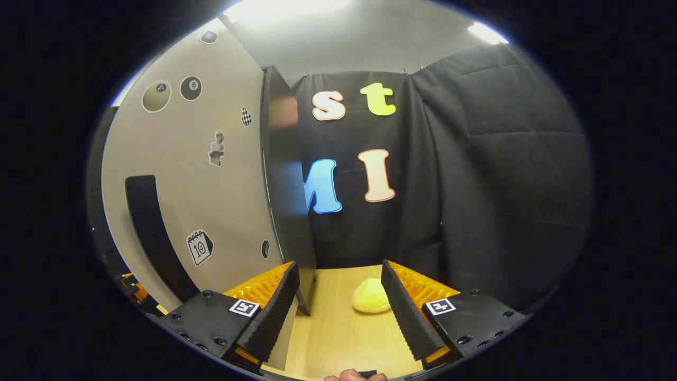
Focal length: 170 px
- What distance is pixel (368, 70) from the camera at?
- About 80.2 cm.
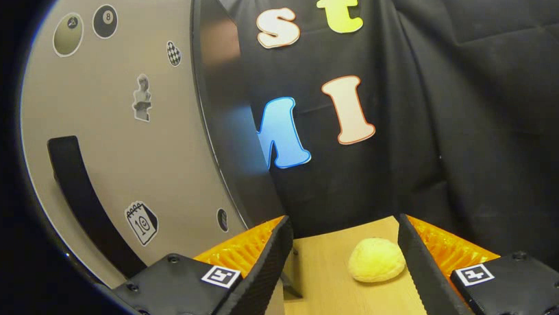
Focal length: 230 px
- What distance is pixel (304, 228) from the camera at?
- About 90.7 cm.
